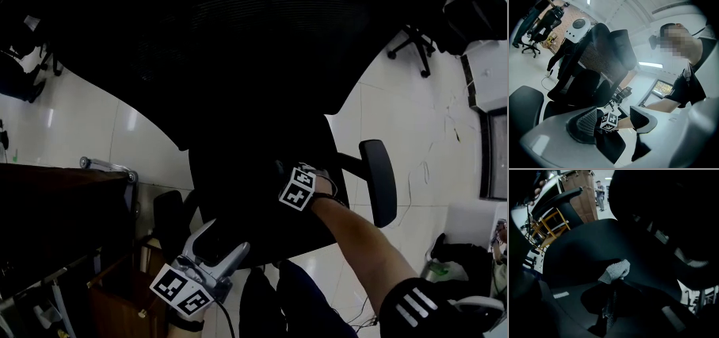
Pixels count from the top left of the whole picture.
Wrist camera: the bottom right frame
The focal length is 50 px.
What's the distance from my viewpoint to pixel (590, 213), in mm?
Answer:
Roughly 491 mm from the viewpoint.
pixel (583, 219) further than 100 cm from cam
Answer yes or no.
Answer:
no
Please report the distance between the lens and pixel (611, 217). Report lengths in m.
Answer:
It's roughly 1.627 m from the lens.
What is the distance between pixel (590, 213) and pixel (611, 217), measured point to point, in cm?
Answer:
About 144.1 cm apart.
